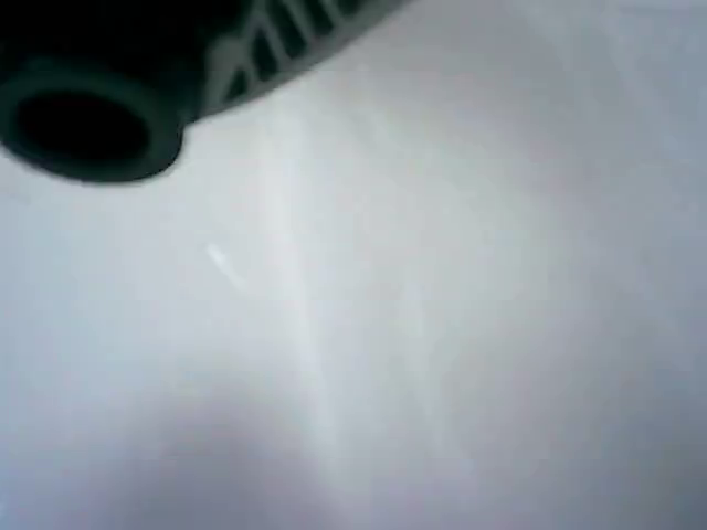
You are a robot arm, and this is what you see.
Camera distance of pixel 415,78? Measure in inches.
6.2 inches, roughly.
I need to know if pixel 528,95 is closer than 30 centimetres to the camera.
Yes
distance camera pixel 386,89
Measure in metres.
Around 0.160 metres.
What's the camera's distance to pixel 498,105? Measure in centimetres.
Estimated at 16.1 centimetres.
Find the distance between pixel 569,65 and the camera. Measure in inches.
6.1 inches.
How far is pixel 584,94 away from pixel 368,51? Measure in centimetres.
Just about 6.9 centimetres.
